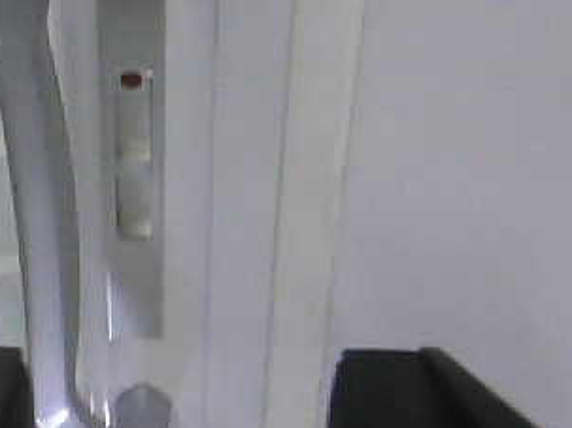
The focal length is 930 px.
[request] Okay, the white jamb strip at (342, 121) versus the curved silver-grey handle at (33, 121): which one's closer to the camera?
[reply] The closer one is the curved silver-grey handle.
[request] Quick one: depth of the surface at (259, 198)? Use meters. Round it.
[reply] 0.43 m from the camera.
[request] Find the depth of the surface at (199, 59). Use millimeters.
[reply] 386 mm.
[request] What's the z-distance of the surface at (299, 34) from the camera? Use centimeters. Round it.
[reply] About 39 cm from the camera.
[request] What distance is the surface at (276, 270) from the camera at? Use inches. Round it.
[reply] The surface at (276, 270) sits about 18 in away.
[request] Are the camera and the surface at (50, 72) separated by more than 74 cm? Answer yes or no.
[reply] no
